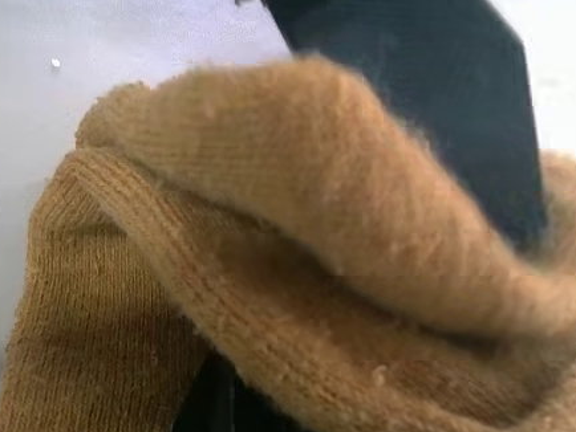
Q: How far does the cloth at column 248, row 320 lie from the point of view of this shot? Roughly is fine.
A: 6 centimetres
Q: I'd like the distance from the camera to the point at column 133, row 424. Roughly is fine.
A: 7 centimetres
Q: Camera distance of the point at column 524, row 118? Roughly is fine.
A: 7 centimetres
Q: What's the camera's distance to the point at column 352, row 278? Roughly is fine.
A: 6 centimetres
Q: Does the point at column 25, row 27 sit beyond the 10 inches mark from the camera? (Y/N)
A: N
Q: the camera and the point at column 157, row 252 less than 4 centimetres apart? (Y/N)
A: N
